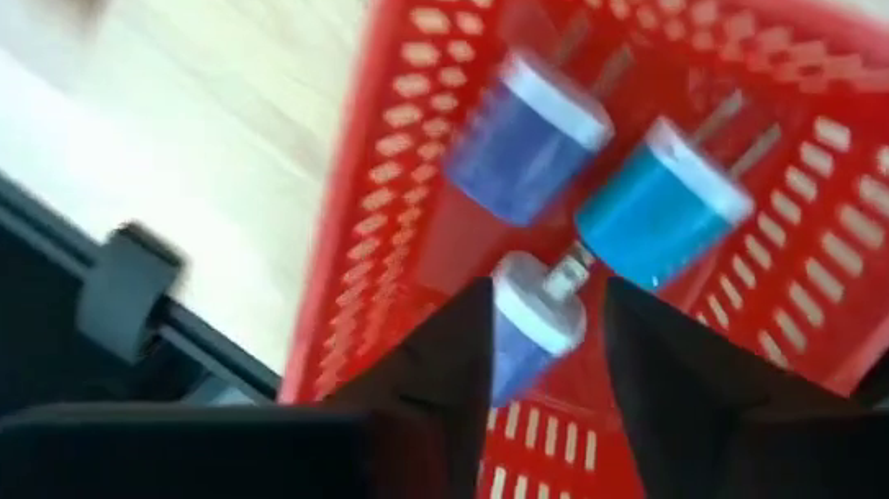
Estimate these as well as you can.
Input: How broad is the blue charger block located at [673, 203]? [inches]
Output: approx. 1.4 in
